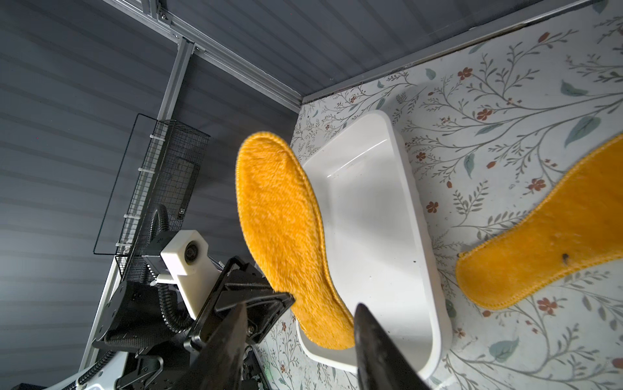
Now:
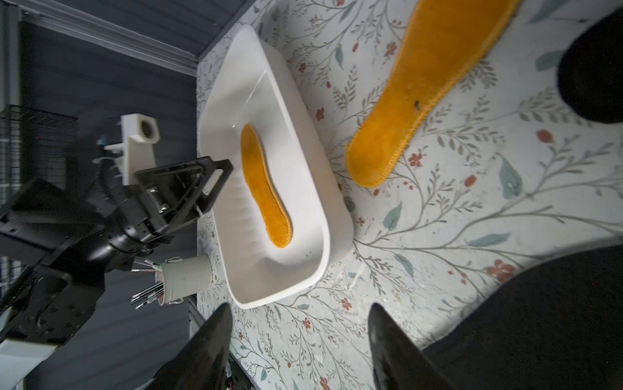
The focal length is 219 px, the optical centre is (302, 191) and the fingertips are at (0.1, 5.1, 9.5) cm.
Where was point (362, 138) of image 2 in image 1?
[483, 256]
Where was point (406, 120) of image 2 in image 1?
[547, 266]
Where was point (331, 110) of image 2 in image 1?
[447, 209]
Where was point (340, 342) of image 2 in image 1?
out of view
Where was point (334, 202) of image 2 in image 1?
[440, 304]
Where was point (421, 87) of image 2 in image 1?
[574, 243]
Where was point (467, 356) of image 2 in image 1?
out of view
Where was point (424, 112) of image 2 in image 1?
[572, 268]
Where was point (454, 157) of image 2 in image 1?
[602, 328]
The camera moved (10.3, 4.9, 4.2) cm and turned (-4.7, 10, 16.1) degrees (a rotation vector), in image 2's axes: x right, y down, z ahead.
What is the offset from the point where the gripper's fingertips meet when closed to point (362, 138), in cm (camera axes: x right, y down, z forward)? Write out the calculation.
Match in image 1: (483, 256)
Lens distortion: small
Corrected for the turn = (483, 256) rotated by (4.7, -10, -16.1) degrees = (432, 190)
Parallax in x = 432 − 362 = 70 px
Pixels from centre = 432 − 302 = 130 px
Depth = (focal length × move right − pixels from centre × move ahead) / parallax = (219 × 10.3 − 130 × 4.2) / 70 = (2255.7 − 546) / 70 = 1709.7 / 70 = 24.4 cm
Right of the camera ≈ 6.8 cm
Down from the camera ≈ -5.5 cm
From the fingertips = (right, down, depth) − fingertips = (6.8, -5.5, 24.4) − (0.1, 5.1, 9.5) = (6.7, -10.6, 14.9) cm
If I closed now, would that point be between the fingertips? no
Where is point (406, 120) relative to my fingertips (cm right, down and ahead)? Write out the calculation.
Match in image 1: (547, 266)
Lens distortion: small
Corrected for the turn = (547, 266) rotated by (4.7, -10, -16.1) degrees = (479, 183)
Parallax in x = 479 − 406 = 73 px
Pixels from centre = 479 − 302 = 177 px
Depth = (focal length × move right − pixels from centre × move ahead) / parallax = (219 × 10.3 − 177 × 4.2) / 73 = (2255.7 − 743.4) / 73 = 1512.3 / 73 = 20.7 cm
Right of the camera ≈ 10.0 cm
Down from the camera ≈ -6.3 cm
From the fingertips = (right, down, depth) − fingertips = (10.0, -6.3, 20.7) − (0.1, 5.1, 9.5) = (9.9, -11.4, 11.2) cm
If I closed now, would that point be between the fingertips? no
